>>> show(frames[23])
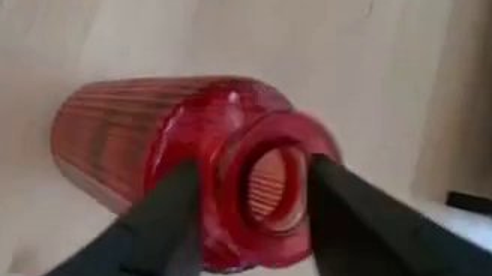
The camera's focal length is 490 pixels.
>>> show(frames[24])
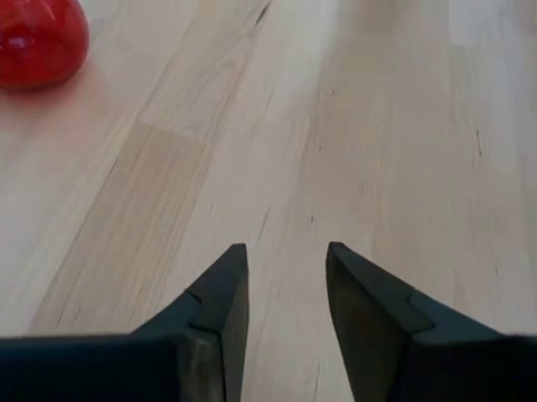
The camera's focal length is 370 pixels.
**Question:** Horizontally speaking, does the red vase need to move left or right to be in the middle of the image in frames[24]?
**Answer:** right

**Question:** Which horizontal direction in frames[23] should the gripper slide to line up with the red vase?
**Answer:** left

